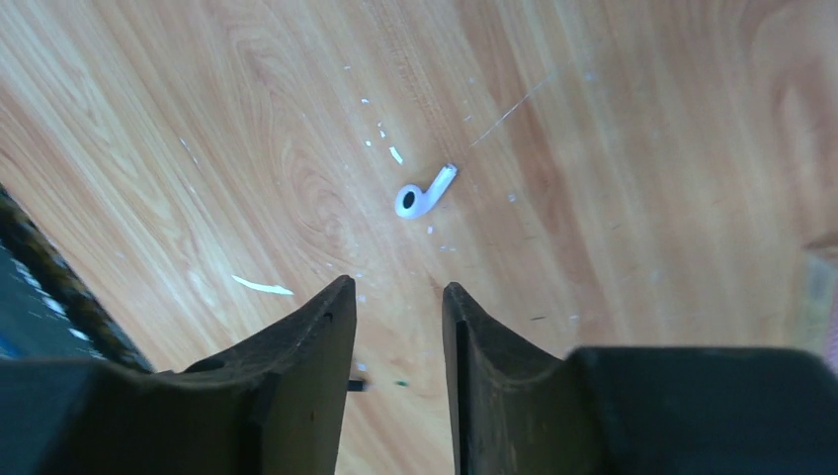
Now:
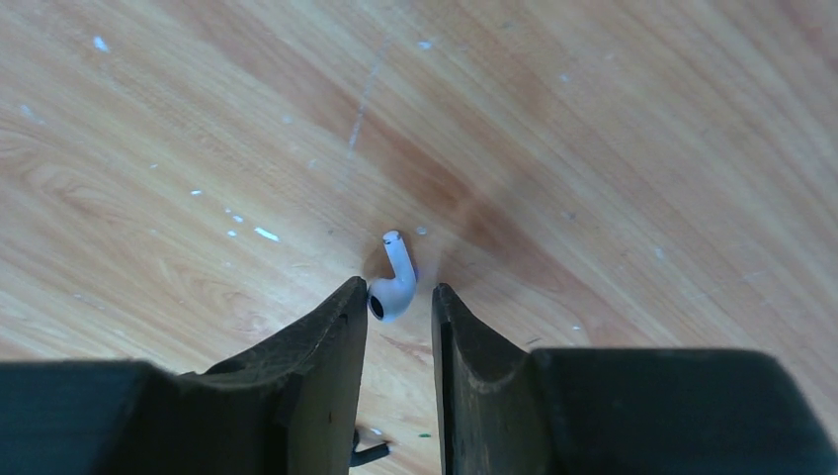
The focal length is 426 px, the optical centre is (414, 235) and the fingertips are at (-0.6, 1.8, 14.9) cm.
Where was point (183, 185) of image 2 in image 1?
[358, 91]
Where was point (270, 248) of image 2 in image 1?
[390, 167]
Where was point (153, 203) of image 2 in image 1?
[322, 92]
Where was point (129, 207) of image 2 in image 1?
[299, 88]
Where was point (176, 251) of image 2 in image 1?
[309, 139]
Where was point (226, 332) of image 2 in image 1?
[296, 225]
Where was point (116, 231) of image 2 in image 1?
[271, 102]
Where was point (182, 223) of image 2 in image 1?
[334, 118]
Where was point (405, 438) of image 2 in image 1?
[382, 382]
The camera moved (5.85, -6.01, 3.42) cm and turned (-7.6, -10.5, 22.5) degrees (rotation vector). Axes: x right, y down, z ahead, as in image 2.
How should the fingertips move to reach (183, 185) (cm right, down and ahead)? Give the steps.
In image 1: (358, 91)
Lens distortion: small
With the camera's turn undone = (358, 91) rotated by (7.6, 10.5, -22.5) degrees = (370, 49)
Disparity in x = 370 - 183 = 187 px
Pixels from centre = 370 - 414 = -44 px
Depth = (focal length · move right - pixels from centre · move ahead) / disparity = (426 · 5.85 - (-44) · 3.42) / 187 = (2492.1 - (-150.48)) / 187 = 2642.58 / 187 = 14.1 cm
Right of the camera = (x - centre x) · depth / focal length = (183 - 414) · 14.1 / 426 = -7.6 cm
Down from the camera = (y - centre y) · depth / focal length = (185 - 235) · 14.1 / 426 = -1.7 cm
Offset = (right, down, depth) - fingertips = (-7.6, -1.7, 14.1) - (-0.6, 1.8, 14.9) = (-7.0, -3.5, -0.8) cm
Would the fingertips close on that exact spot? no
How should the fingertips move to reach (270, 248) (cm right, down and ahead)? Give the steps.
In image 1: (390, 167)
Lens distortion: small
With the camera's turn undone = (390, 167) rotated by (7.6, 10.5, -22.5) degrees = (431, 108)
Disparity in x = 431 - 270 = 161 px
Pixels from centre = 431 - 414 = 17 px
Depth = (focal length · move right - pixels from centre · move ahead) / disparity = (426 · 5.85 - 17 · 3.42) / 161 = (2492.1 - 58.14) / 161 = 2433.96 / 161 = 15.1 cm
Right of the camera = (x - centre x) · depth / focal length = (270 - 414) · 15.1 / 426 = -5.1 cm
Down from the camera = (y - centre y) · depth / focal length = (248 - 235) · 15.1 / 426 = 0.5 cm
Offset = (right, down, depth) - fingertips = (-5.1, 0.5, 15.1) - (-0.6, 1.8, 14.9) = (-4.5, -1.3, 0.2) cm
Would the fingertips close on that exact spot? maybe
